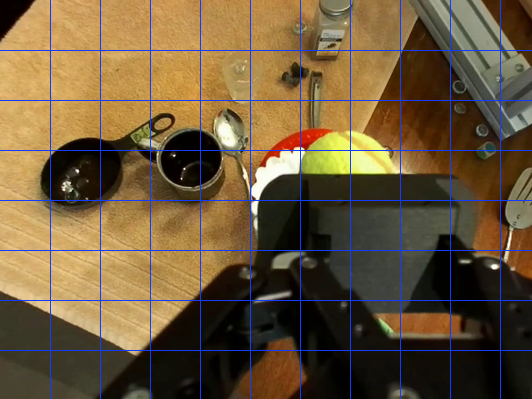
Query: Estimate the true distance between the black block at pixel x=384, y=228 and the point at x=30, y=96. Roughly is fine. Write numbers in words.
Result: twenty-two inches
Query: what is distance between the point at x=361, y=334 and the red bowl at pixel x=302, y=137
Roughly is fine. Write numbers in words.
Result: fifteen inches
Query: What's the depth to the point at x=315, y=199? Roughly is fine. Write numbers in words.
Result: six inches
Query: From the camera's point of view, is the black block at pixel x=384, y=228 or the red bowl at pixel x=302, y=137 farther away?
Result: the red bowl
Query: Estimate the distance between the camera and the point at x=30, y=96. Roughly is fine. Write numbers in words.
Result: twenty-two inches
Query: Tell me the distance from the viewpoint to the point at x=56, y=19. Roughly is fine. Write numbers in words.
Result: twenty-three inches
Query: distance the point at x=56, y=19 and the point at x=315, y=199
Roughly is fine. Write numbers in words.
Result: twenty-three inches
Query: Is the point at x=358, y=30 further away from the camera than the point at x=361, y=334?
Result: yes
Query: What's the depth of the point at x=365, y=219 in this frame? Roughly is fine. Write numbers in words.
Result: six inches
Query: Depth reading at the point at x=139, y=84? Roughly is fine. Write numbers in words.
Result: twenty-three inches
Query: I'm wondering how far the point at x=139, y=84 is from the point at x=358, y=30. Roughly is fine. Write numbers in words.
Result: thirteen inches
